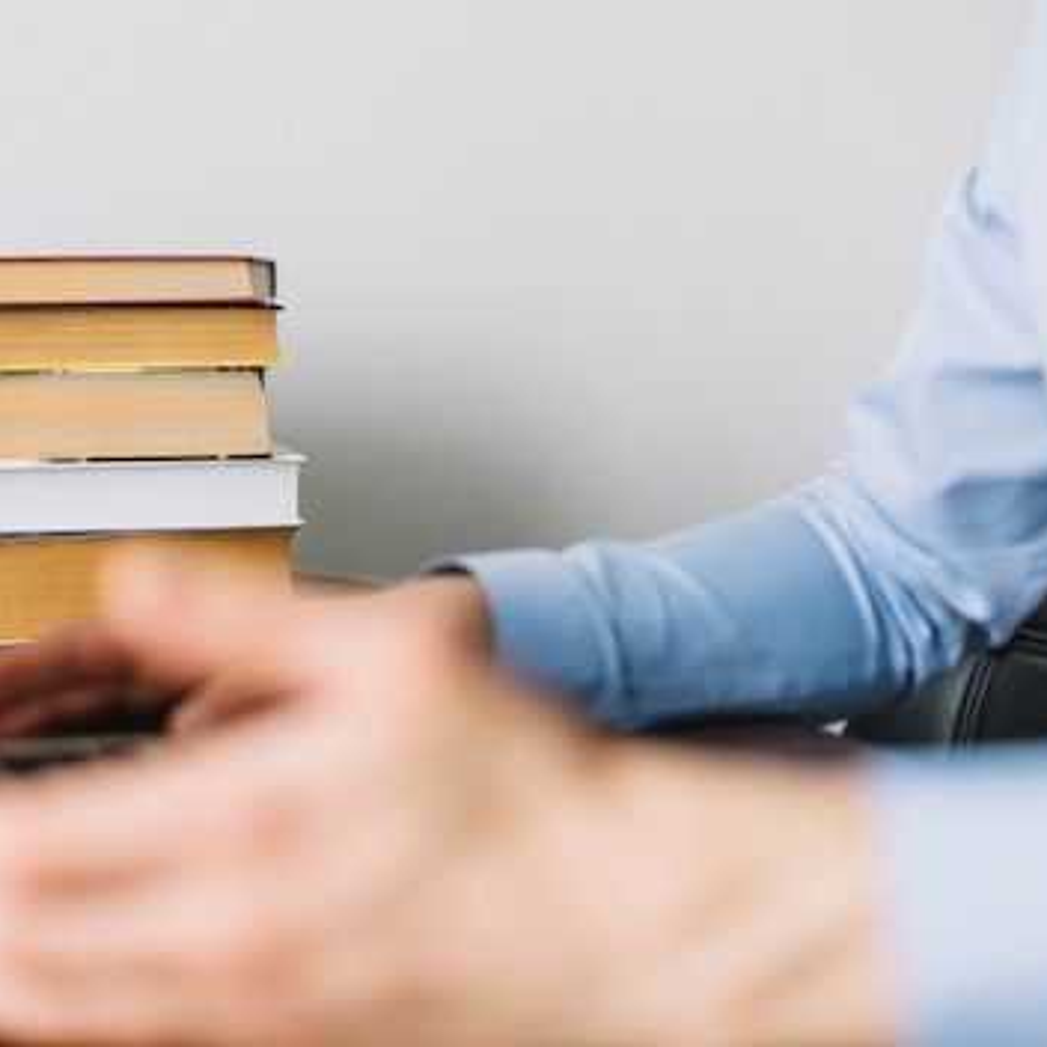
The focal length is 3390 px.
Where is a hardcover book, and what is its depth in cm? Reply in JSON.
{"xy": [78, 495], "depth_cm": 167.6}
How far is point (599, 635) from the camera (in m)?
1.41
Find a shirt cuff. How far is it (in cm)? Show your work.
Pixel: (542, 620)
Edges: (477, 554), (617, 691)
Size in pixels = √((617 - 477)² + (691 - 554)²) = 196 px
Physical size ≈ 8.1 cm
Depth = focal length · physical size / size in pixels = 3390 · 8.1 / 196 = 140.1 cm
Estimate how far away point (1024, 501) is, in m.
1.52
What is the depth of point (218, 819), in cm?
91.2
